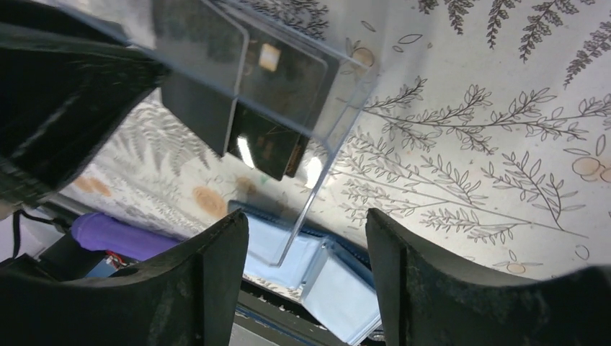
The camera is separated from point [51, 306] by 3.9 centimeters.
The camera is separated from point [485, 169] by 15.0 centimeters.
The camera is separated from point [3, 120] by 11.3 centimeters.
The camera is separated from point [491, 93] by 12.7 centimeters.
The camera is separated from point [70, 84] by 12.4 centimeters.
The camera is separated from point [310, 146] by 18.6 centimeters.
